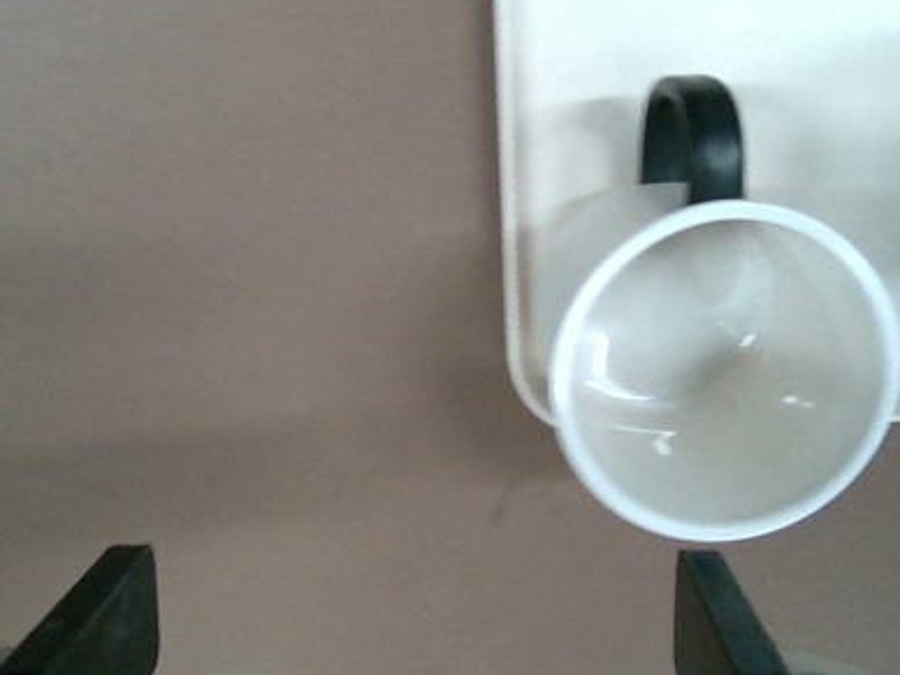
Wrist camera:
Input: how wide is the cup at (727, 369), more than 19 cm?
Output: No
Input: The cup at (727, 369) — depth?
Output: Estimated at 33.0 cm.
